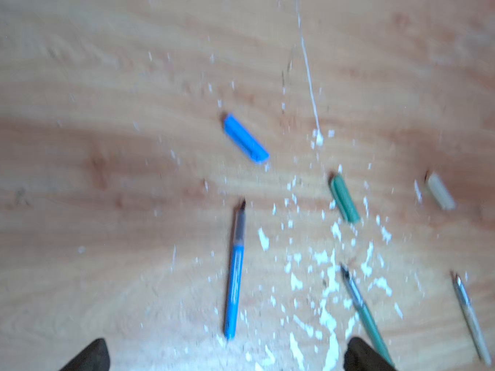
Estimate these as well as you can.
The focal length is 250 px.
With only leftward moves allowed in the camera's view, which of the blue pen located at (x=233, y=278) or the green pen located at (x=364, y=311) should be moved to close the gap between them?
A: the green pen B: the blue pen
A

Turn this picture upside down. Is the blue pen located at (x=233, y=278) then on the right or left of the cream pen cap located at (x=440, y=191)?
A: right B: left
A

Suppose the image is rotated so its left edge becomes the top edge. Would the green pen located at (x=364, y=311) be below or above the tan pen located at (x=471, y=319)?
A: below B: above
B

If the tan pen located at (x=471, y=319) slid straight away from the gripper, which way would it move across this image, right or left?
A: right B: left
A

